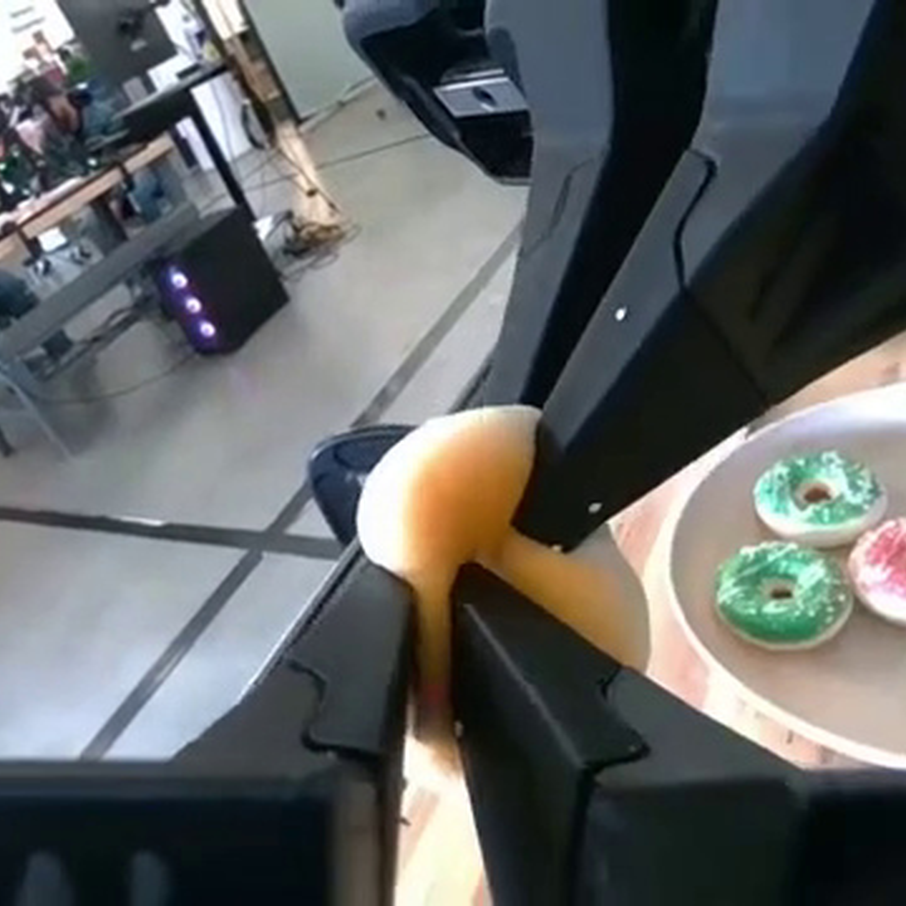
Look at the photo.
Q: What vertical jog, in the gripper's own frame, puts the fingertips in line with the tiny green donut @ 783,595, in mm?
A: down 104 millimetres
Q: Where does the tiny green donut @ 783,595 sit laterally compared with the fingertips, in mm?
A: right 154 millimetres
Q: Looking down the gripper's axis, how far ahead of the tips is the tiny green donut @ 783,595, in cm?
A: 18.9 centimetres
